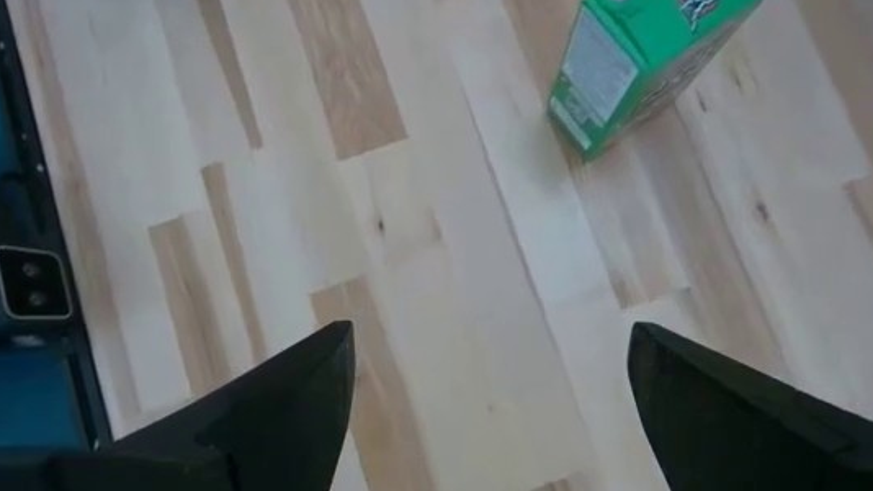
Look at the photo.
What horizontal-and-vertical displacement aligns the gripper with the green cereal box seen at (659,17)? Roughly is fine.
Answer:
Right 75 millimeters and up 72 millimeters
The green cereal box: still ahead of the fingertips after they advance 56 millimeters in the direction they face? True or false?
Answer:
True
